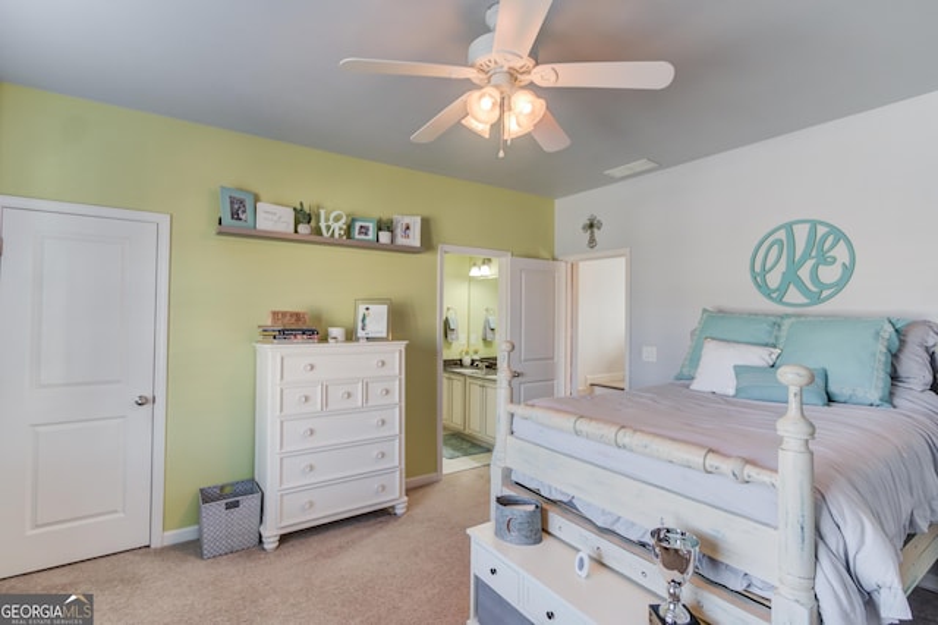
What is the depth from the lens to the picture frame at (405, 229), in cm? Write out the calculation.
Edge pixels: (408, 215), (408, 246)
True span across the line of sight ≈ 24.6 cm
Span in pixels = 246 - 215 = 31 px
Focal length ≈ 450 px
Distance from the camera = focal length × true span / span in pixels = 450 × 24.6 / 31 = 357.1 cm
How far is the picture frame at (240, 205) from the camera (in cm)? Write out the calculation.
Edge pixels: (237, 188), (237, 227)
True span across the line of sight ≈ 24.7 cm
Span in pixels = 227 - 188 = 39 px
Distance from the camera = focal length × true span / span in pixels = 450 × 24.7 / 39 = 285.0 cm
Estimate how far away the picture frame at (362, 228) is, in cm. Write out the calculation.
Edge pixels: (349, 230), (377, 230)
True span across the line of sight ≈ 20.9 cm
Span in pixels = 377 - 349 = 28 px
Distance from the camera = focal length × true span / span in pixels = 450 × 20.9 / 28 = 335.9 cm
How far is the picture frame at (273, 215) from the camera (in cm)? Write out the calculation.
Edge pixels: (255, 217), (295, 217)
True span across the line of sight ≈ 26.3 cm
Span in pixels = 295 - 255 = 40 px
Distance from the camera = focal length × true span / span in pixels = 450 × 26.3 / 40 = 295.9 cm
